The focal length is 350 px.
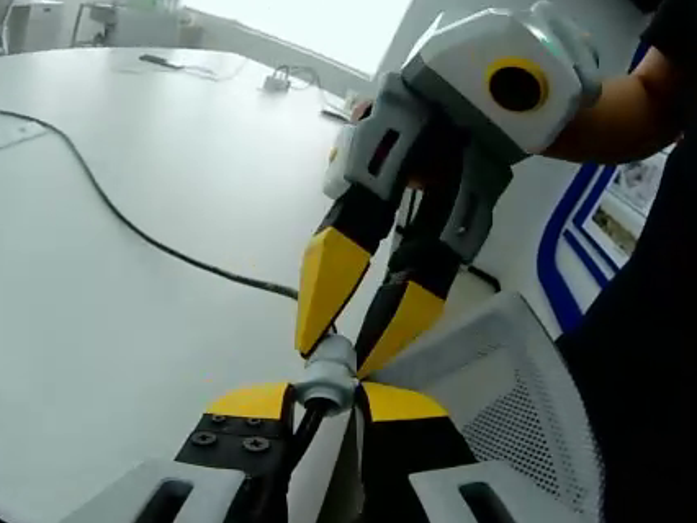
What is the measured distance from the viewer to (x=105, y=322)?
0.237 meters

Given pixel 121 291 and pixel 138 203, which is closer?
pixel 121 291

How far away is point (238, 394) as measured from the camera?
9.9 centimetres

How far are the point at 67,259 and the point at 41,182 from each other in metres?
0.153

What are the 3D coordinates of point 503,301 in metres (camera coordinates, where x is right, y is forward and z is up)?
(0.132, 0.274, -0.036)

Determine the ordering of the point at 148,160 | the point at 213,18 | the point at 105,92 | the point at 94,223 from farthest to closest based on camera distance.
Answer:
the point at 213,18, the point at 105,92, the point at 148,160, the point at 94,223

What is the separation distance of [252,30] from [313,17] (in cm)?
49.2

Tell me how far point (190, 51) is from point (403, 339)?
5.765 ft

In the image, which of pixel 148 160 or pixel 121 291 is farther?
pixel 148 160

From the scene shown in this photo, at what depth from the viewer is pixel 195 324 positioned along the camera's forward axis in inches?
11.40

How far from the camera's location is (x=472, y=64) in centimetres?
12.2

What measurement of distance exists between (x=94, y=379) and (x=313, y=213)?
424mm

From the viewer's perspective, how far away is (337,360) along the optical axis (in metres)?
0.125

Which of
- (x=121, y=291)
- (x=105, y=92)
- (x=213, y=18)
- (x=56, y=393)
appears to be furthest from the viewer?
(x=213, y=18)

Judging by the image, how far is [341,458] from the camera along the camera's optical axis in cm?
26.3

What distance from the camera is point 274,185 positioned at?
0.577 m

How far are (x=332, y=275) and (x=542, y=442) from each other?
0.188 meters

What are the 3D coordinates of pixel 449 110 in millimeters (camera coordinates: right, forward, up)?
(51, 154, 73)

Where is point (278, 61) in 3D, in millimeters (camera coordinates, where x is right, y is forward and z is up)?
(-501, 2224, 1481)

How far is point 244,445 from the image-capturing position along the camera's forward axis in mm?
74

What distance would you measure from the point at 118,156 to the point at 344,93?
2.129 m

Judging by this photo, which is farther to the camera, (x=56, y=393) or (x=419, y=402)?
(x=56, y=393)

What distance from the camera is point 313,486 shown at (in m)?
0.222
